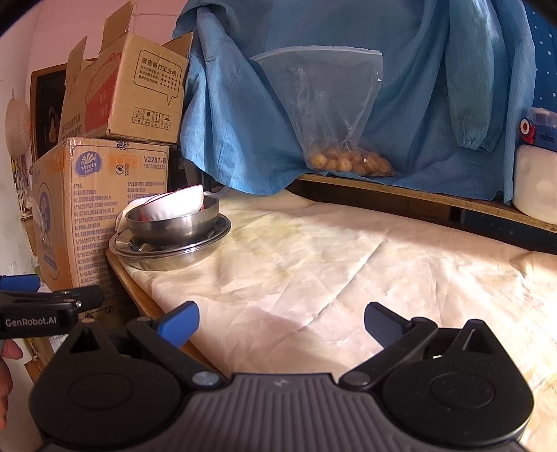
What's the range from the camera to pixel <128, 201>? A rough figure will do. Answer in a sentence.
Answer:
The camera sees pixel <128, 201> at a depth of 36cm.
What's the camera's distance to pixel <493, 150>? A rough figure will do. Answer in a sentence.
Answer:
The camera is separated from pixel <493, 150> by 30cm.
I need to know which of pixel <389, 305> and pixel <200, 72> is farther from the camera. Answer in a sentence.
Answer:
Depth comparison of pixel <389, 305> and pixel <200, 72>: the farther is pixel <200, 72>.
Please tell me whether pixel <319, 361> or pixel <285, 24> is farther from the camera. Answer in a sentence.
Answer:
Of pixel <319, 361> and pixel <285, 24>, the one with the larger depth is pixel <285, 24>.
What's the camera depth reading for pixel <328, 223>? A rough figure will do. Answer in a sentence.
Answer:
The z-distance from the camera to pixel <328, 223> is 40cm.
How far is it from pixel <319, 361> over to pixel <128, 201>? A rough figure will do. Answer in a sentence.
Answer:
The estimated distance from pixel <128, 201> to pixel <319, 361> is 38cm.
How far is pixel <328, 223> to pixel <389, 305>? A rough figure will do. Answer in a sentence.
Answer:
The estimated distance from pixel <389, 305> to pixel <328, 223> is 22cm.
